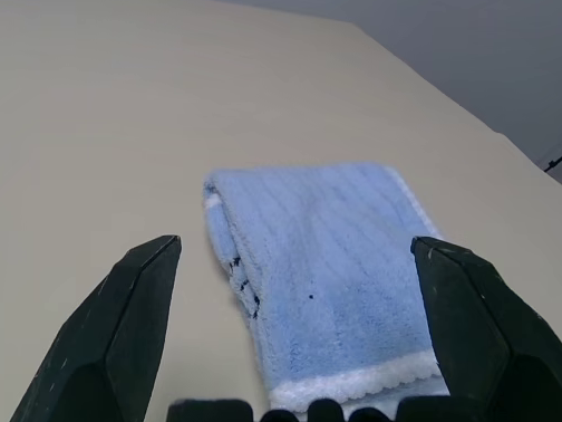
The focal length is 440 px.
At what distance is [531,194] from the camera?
393mm

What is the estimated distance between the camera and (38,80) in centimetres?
36.9

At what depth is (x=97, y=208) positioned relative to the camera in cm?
24.3

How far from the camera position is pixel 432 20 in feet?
3.562

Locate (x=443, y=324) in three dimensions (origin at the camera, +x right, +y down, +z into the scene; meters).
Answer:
(0.038, 0.027, 0.107)

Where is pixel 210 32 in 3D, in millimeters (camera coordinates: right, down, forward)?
(-105, -262, 642)

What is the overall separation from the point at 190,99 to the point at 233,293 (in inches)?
9.73

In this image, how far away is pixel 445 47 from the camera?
3.760 ft

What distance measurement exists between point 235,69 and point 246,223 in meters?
0.364

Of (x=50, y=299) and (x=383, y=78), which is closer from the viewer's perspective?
(x=50, y=299)

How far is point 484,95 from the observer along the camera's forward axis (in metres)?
1.291

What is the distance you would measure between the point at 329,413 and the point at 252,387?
0.115 metres

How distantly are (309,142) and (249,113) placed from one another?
68mm

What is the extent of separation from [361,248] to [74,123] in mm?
241

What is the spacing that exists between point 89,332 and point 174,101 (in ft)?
1.141

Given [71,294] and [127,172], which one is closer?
[71,294]

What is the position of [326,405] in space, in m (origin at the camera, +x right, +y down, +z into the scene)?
(0.007, 0.030, 0.068)

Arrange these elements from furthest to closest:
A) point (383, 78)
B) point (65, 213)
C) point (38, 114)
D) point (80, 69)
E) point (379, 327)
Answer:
point (383, 78) > point (80, 69) > point (38, 114) > point (65, 213) > point (379, 327)

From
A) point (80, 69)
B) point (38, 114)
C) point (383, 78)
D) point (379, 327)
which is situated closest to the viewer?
point (379, 327)

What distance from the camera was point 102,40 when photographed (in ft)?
1.649

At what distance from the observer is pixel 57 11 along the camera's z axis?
22.48 inches

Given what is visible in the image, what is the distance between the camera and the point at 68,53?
0.444 m

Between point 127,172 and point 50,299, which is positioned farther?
point 127,172
